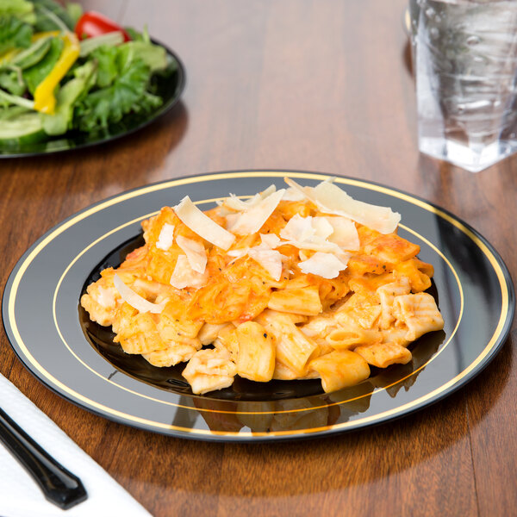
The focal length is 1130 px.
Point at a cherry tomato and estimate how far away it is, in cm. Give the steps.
Location: (96, 26)
Endpoints: (76, 24), (128, 34)
Apparent size = √((128 - 76)² + (34 - 24)²) = 53 px
True size ≈ 3.5 cm
Distance = focal length × true size / apparent size = 1130 × 3.5 / 53 = 74.6 cm
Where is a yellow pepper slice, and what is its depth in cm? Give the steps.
Location: (56, 75)
Endpoints: (39, 110), (75, 35)
Apparent size = √((75 - 39)² + (110 - 35)²) = 83 px
True size ≈ 4.9 cm
Distance = focal length × true size / apparent size = 1130 × 4.9 / 83 = 66.7 cm
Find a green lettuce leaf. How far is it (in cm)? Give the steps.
Location: (117, 99)
Endpoints: (75, 126), (149, 77)
Apparent size = √((149 - 75)² + (126 - 77)²) = 89 px
True size ≈ 5.2 cm
Distance = focal length × true size / apparent size = 1130 × 5.2 / 89 = 66.0 cm
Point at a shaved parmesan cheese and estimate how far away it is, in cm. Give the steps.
Location: (348, 206)
Endpoints: (284, 179), (396, 225)
Apparent size = √((396 - 284)² + (225 - 179)²) = 121 px
True size ≈ 5.5 cm
Distance = focal length × true size / apparent size = 1130 × 5.5 / 121 = 51.4 cm
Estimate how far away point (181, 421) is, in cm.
44.8
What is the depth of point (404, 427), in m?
0.462
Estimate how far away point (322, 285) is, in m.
0.493
